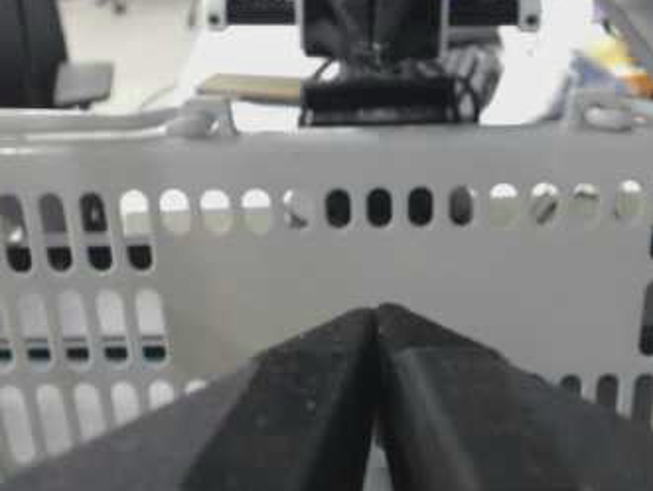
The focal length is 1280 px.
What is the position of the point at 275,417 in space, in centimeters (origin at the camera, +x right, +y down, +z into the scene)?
(-0.4, 1.4, 10.7)

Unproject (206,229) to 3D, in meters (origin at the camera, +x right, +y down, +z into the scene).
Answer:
(-0.038, -0.005, 0.408)

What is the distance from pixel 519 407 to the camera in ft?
0.352

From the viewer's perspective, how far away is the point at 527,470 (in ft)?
0.302

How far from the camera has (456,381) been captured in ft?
0.377

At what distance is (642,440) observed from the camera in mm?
98

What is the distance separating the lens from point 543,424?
0.102m

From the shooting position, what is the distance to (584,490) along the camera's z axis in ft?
0.288

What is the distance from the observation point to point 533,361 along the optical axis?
423mm

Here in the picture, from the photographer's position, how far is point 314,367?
12.3 cm

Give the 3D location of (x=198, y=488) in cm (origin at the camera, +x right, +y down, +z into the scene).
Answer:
(-0.9, 1.7, 9.0)

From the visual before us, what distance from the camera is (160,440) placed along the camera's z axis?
100 millimetres
